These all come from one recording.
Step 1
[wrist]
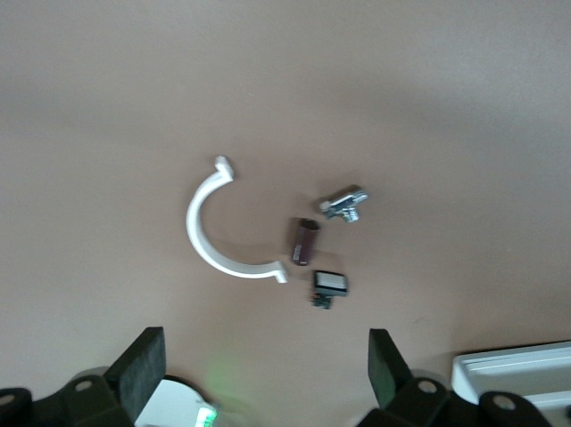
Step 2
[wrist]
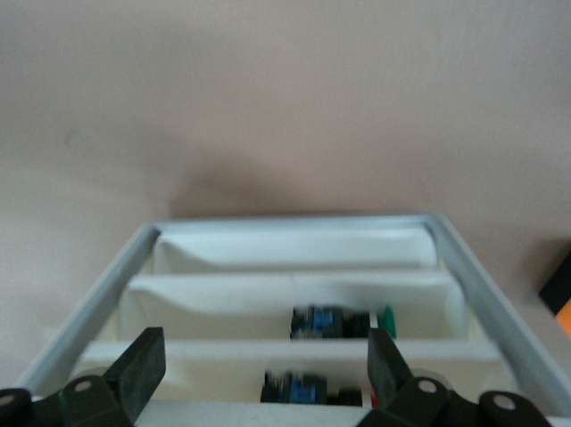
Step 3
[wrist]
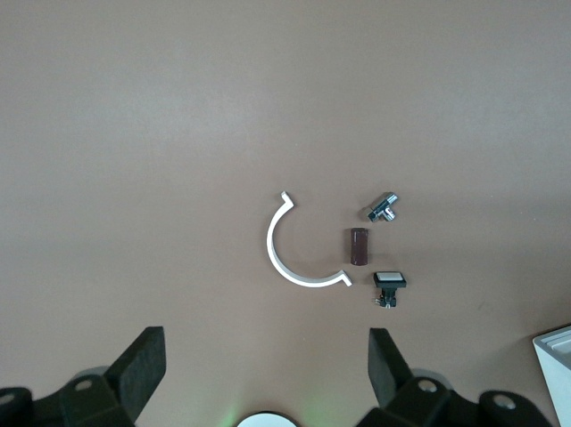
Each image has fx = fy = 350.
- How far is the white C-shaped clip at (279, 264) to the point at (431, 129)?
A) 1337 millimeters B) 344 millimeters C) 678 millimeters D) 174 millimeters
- B
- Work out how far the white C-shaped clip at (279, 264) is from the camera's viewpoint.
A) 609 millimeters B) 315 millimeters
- A
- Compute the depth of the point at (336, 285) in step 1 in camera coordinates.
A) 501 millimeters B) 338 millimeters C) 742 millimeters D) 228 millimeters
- A
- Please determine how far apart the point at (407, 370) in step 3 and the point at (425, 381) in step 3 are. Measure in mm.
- 11 millimeters
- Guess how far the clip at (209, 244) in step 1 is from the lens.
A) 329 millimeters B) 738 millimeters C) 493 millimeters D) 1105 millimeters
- C
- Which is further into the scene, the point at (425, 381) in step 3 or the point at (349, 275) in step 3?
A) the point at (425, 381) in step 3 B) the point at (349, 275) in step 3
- B
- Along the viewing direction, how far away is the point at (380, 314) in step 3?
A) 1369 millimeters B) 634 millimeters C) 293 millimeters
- B
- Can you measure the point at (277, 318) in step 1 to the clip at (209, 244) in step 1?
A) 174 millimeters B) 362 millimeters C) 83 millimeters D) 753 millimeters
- A
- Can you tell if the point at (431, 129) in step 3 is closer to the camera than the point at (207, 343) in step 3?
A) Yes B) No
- A
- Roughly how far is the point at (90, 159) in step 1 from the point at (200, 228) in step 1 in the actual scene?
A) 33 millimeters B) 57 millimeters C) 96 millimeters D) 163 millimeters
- D
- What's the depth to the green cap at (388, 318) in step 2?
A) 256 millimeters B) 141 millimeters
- A
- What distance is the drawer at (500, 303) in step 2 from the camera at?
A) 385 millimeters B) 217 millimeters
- B
